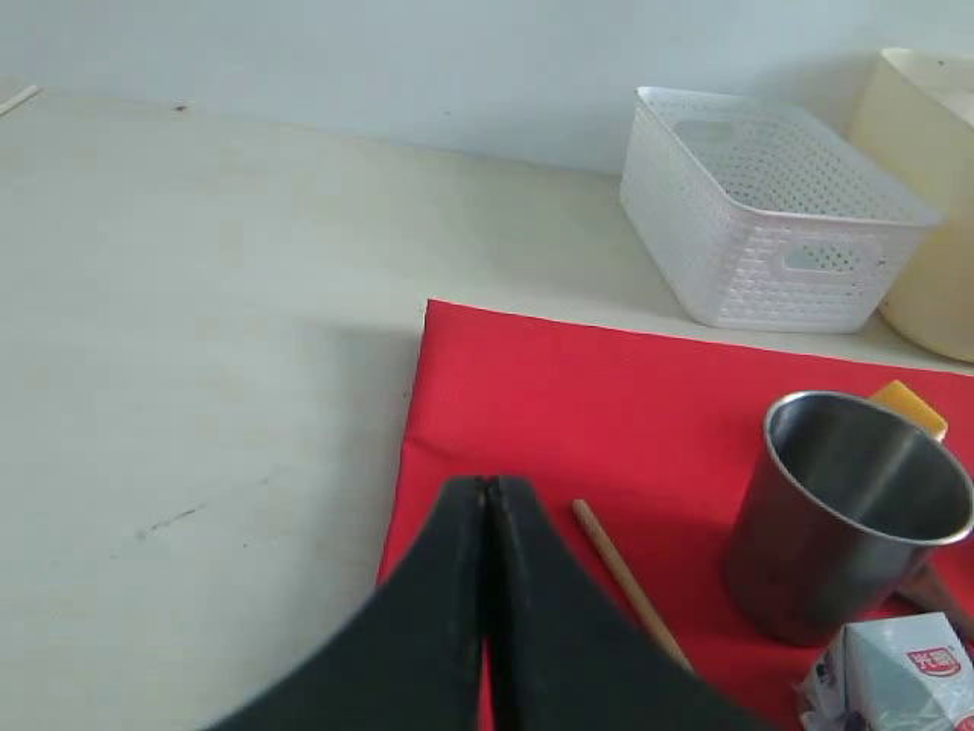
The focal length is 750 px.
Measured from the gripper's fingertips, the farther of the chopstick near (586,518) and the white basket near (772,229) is the white basket.
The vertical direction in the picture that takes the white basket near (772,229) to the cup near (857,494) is down.
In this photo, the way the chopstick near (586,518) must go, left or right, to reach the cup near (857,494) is right.
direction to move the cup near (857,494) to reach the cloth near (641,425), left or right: left
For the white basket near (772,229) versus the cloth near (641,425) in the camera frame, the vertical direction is up.
